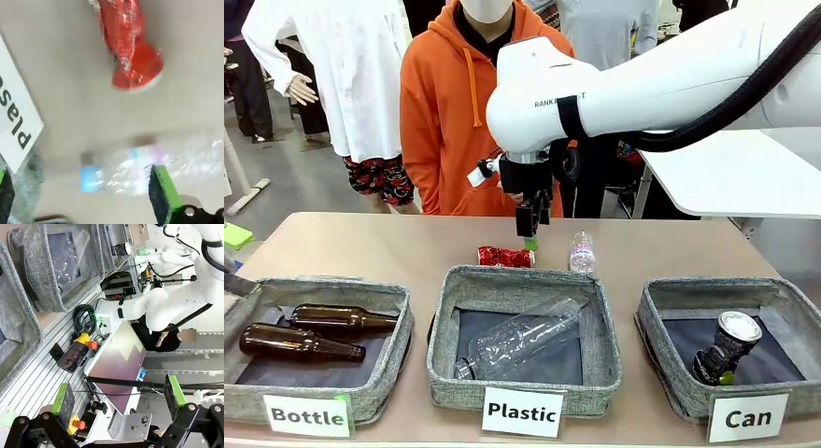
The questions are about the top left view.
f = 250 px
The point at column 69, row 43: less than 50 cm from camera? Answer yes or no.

Yes

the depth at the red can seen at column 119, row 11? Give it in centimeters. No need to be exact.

18 cm

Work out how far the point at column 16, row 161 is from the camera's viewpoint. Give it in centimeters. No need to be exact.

22 cm

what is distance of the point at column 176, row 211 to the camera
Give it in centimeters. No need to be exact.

10 cm

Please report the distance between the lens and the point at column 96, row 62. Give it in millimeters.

244 mm

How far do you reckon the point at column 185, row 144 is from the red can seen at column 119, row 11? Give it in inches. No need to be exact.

7 in

